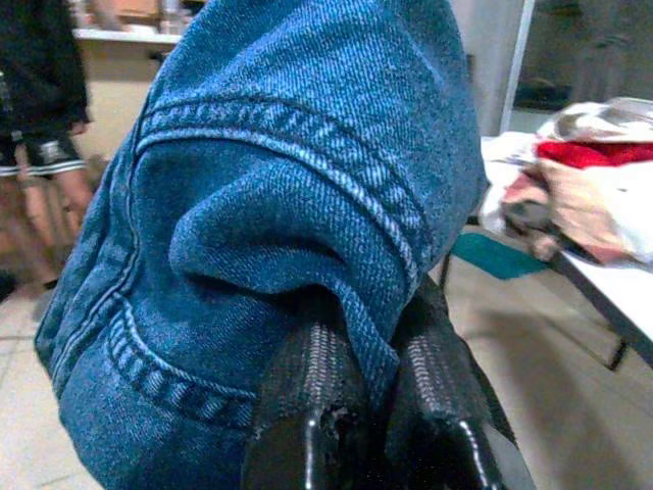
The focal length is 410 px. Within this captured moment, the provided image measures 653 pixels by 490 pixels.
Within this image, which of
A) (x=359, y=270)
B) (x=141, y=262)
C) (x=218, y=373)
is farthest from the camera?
(x=141, y=262)

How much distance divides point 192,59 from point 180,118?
0.68 inches

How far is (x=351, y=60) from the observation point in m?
0.08

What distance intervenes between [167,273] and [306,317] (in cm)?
5.0

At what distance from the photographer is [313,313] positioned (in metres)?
0.07

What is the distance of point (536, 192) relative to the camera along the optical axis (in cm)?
49.8

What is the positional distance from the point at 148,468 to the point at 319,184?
7.6cm

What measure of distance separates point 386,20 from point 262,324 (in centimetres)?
6.7

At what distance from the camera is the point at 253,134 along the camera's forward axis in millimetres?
82

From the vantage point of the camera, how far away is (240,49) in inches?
3.77

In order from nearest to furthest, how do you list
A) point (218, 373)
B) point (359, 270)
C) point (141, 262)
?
point (359, 270) → point (218, 373) → point (141, 262)

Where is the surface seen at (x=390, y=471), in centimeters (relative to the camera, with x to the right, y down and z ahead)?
(1.0, 3.5, 6.2)

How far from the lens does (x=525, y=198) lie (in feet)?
1.63

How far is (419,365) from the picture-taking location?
0.205ft

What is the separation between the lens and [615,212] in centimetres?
43.5

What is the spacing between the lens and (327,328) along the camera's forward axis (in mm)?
67

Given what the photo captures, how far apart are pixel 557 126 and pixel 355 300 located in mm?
978

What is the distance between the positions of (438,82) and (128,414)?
0.10m

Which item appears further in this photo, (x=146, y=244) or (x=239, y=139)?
(x=146, y=244)

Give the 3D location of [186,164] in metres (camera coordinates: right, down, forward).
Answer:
(-0.032, -0.017, 0.095)

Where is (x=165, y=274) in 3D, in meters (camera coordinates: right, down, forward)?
(-0.041, 0.009, 0.106)
